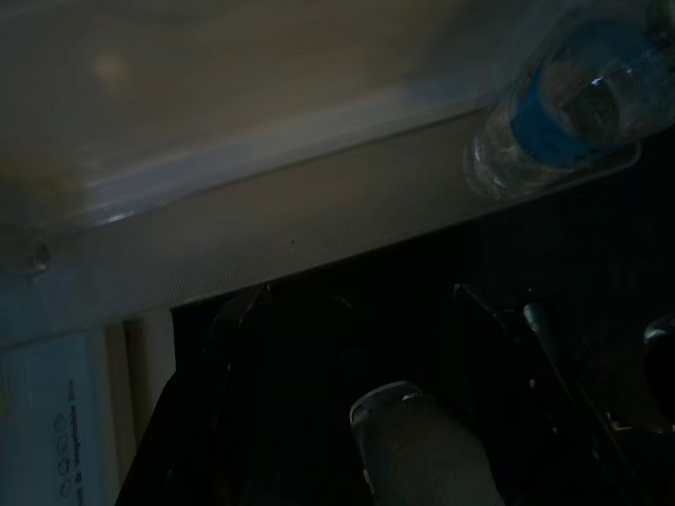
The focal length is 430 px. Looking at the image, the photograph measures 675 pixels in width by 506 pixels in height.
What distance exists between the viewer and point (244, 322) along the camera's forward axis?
0.095 metres

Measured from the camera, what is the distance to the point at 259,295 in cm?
10.2

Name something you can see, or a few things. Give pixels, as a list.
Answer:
- small water bottle (564, 105)
